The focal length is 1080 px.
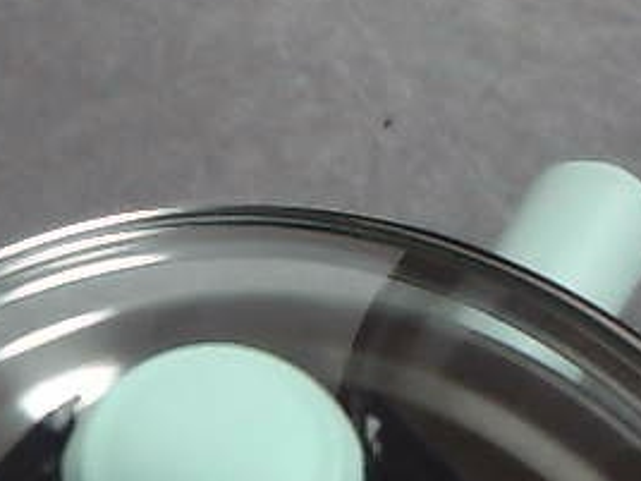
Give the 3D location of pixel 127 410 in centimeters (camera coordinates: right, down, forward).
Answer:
(-1.9, 1.7, 10.9)

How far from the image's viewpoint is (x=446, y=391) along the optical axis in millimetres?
179

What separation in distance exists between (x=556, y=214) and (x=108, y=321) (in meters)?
0.114

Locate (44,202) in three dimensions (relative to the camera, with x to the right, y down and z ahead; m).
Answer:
(-0.113, -0.015, 0.435)

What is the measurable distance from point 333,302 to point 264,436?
0.078m

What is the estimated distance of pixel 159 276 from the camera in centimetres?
18.7

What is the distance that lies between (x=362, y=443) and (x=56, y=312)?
0.282 ft

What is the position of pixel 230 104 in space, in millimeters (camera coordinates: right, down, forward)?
(-40, -61, 479)

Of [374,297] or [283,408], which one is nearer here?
[283,408]

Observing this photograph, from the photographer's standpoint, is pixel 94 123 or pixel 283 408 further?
pixel 94 123

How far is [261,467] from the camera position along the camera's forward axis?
0.349 feet

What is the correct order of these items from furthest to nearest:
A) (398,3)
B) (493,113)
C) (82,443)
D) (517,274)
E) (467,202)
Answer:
(398,3), (493,113), (467,202), (517,274), (82,443)

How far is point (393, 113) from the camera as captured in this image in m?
0.472

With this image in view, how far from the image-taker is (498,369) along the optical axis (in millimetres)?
178

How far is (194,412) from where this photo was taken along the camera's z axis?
0.110 m

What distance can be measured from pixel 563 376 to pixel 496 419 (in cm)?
1.2

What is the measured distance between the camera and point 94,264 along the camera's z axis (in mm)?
184

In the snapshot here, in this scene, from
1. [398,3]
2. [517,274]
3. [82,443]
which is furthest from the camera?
[398,3]

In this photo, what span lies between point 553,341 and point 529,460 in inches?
0.74

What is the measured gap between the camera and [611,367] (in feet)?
0.566

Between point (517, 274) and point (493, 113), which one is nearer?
point (517, 274)

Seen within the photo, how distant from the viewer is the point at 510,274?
7.17 inches
